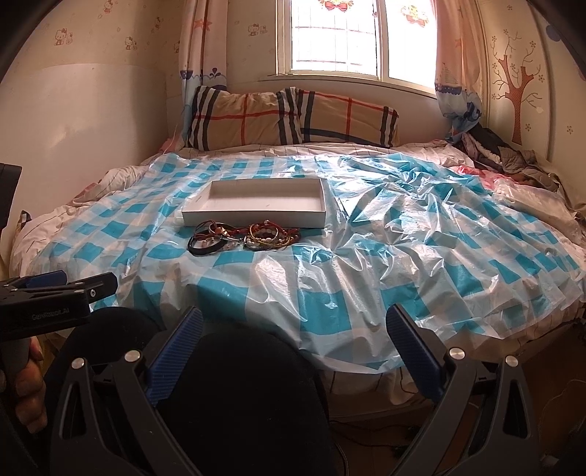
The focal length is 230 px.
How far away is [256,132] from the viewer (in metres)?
1.067

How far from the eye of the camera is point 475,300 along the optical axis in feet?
0.685

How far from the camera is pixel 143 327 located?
0.191 m

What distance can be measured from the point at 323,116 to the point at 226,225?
3.210ft

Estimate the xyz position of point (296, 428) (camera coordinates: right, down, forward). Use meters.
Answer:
(0.002, 0.128, 0.120)

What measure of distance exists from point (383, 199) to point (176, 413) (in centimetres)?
52.7

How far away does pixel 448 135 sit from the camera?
1134 mm

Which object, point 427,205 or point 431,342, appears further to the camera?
point 427,205

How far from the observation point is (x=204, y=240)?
36.8cm

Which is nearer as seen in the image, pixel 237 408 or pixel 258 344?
pixel 237 408

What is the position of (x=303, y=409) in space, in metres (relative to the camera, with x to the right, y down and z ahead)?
(0.007, 0.120, 0.133)

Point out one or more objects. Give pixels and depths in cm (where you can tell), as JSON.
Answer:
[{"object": "plaid pillow", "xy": [293, 117], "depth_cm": 108.5}, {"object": "window", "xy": [337, 40]}]

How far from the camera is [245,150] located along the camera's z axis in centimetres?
107.9

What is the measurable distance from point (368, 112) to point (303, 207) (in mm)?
960

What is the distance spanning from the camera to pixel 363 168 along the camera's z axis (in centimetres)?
78.4

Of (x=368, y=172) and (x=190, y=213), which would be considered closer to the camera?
(x=190, y=213)

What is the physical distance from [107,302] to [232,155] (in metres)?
0.938

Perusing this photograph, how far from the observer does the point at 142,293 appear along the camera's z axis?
0.769 ft
